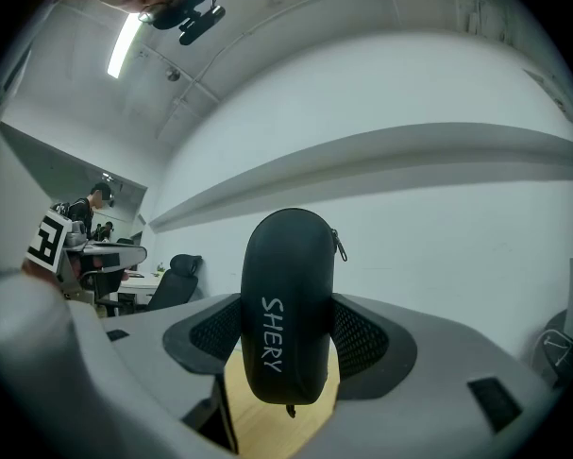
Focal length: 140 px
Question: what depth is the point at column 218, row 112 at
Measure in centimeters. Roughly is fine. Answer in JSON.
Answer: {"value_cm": 127}

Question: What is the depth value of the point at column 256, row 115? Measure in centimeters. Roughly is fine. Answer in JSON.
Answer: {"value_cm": 76}

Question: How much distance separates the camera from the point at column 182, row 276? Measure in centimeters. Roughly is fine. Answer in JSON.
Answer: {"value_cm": 84}

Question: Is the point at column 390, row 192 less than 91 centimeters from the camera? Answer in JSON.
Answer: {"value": true}

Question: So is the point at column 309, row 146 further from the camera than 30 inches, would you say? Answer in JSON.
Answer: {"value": false}

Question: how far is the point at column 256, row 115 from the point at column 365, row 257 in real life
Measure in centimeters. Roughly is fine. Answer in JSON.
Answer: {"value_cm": 101}

